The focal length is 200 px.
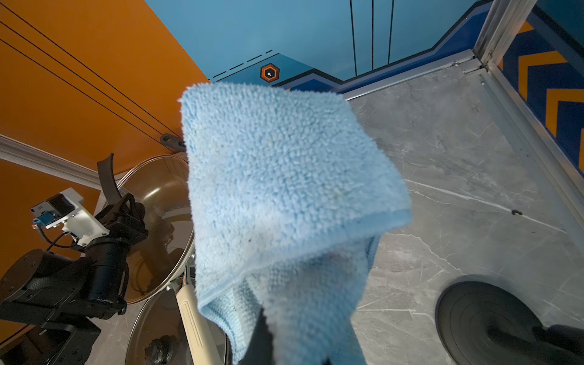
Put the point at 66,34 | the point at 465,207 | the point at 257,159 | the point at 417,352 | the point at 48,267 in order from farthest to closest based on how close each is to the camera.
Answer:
the point at 66,34, the point at 465,207, the point at 417,352, the point at 48,267, the point at 257,159

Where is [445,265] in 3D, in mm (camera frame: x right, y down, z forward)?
(251, 128, 320)

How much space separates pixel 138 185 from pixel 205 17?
41.2 cm

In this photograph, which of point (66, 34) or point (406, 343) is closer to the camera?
point (406, 343)

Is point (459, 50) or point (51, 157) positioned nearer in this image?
point (459, 50)

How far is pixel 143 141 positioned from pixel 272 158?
72.2cm

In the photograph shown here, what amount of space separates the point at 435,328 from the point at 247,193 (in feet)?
1.26

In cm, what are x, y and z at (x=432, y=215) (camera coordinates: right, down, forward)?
(25.2, 6.0, 35.2)

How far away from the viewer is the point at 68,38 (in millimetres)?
374

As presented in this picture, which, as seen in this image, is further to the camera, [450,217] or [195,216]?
[450,217]

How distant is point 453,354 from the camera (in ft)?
0.90

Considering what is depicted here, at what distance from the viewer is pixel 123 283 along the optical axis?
1.149 feet

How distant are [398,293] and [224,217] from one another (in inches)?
14.26

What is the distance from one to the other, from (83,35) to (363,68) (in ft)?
1.85

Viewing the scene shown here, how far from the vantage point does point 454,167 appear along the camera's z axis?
366 millimetres

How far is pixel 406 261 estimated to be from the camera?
1.116ft

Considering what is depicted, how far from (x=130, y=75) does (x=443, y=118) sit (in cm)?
66.1

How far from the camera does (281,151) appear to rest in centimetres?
6.5

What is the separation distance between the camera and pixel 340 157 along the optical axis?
0.204 feet

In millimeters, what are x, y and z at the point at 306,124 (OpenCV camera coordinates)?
(7, -16, 67)

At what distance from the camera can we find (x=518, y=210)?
0.31 m

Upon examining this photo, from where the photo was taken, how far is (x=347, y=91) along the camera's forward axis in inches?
20.92

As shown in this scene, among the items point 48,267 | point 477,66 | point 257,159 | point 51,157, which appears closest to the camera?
point 257,159
